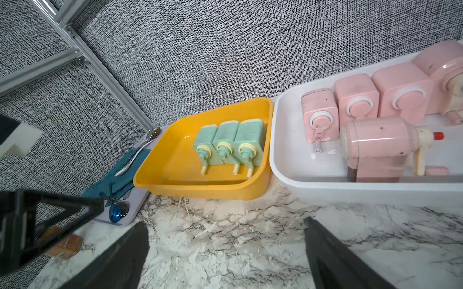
Sideways distance, fingertips to the white plastic tray @ (312,174)?
right by 15.7 centimeters

What's the approach distance from the fingertips to the yellow bin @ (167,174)?
approximately 33.6 centimeters

left or right of the gripper, the yellow bin?
left

Forward gap along the gripper's pointing direction between gripper tips and the white plastic tray @ (312,174)?
approximately 17.7 centimeters

